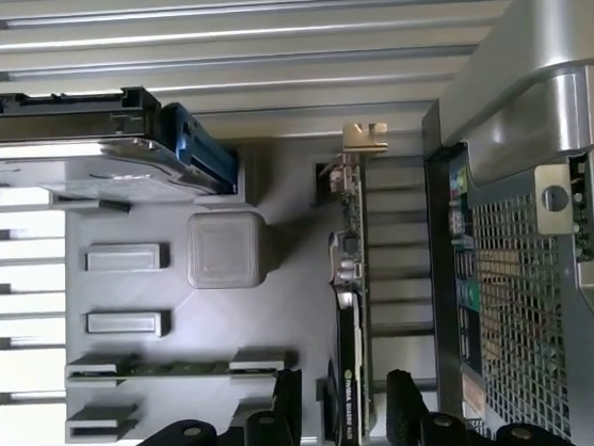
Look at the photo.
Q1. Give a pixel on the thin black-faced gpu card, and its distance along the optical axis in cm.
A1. (352, 318), 21.7 cm

